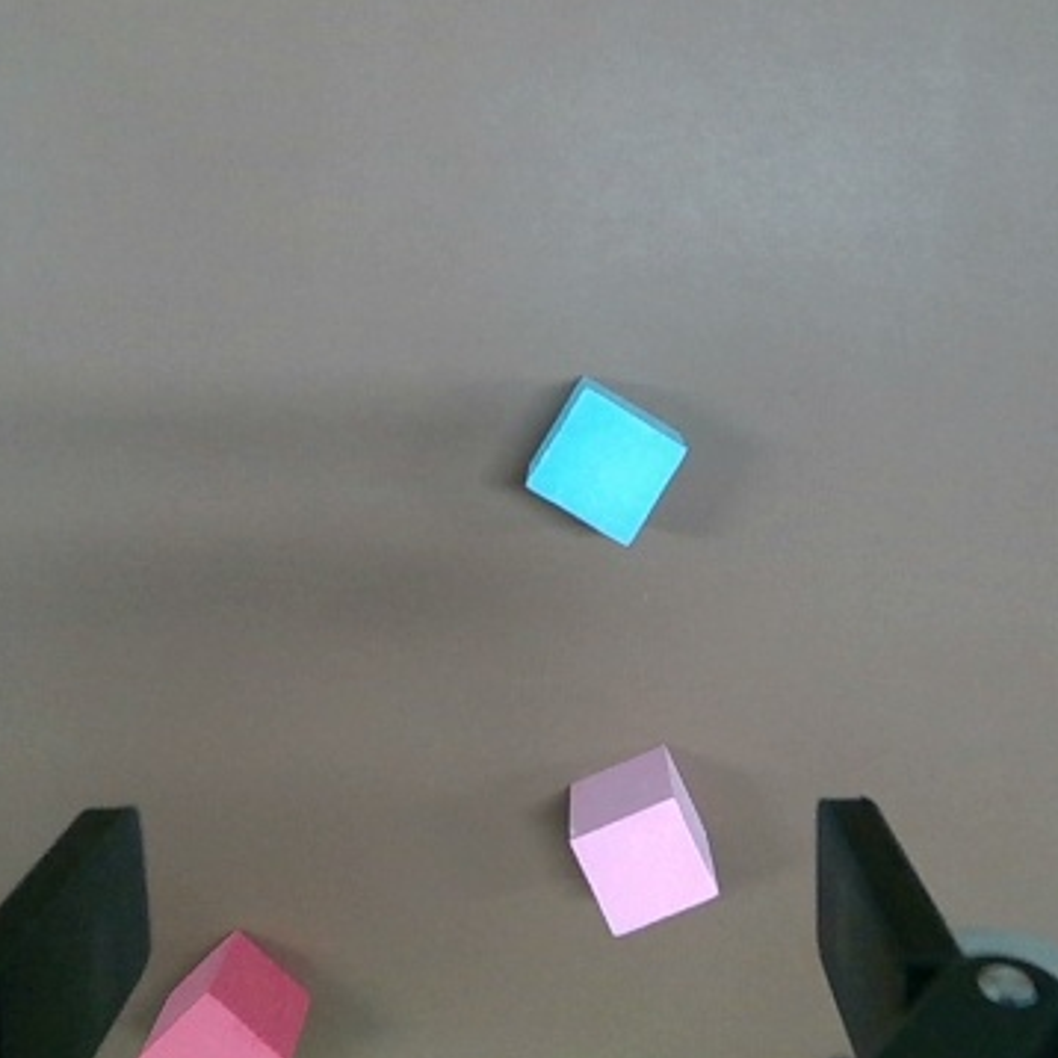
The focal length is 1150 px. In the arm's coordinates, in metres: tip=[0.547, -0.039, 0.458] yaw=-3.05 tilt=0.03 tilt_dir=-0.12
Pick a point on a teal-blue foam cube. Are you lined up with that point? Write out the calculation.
Teal-blue foam cube: at (607, 456)
Where the gripper would land: (555, 431)
Error right in the picture ≈ 0.025 m
Error up in the picture ≈ -0.012 m
Picture right, in the arm's axes = (cos(yaw), sin(yaw)) = (cos(-3.05), sin(-3.05)) = (-0.996, -0.091)
Picture up, in the arm's axes = (-sin(yaw), cos(yaw)) = (0.091, -0.996)
Move = error right × picture right + error up × picture up = 0.025 × (-0.996, -0.091) + (-0.012) × (0.091, -0.996) = (-0.026, 0.010) m
New position = tip + move = (0.547, -0.039) + (-0.026, 0.010) = (0.521, -0.029) m
Distance to move = √((-0.026)² + 0.010²) = 0.028 m
Lined up (within 0.02 m)? 0.028 ≥ 0.02, so no
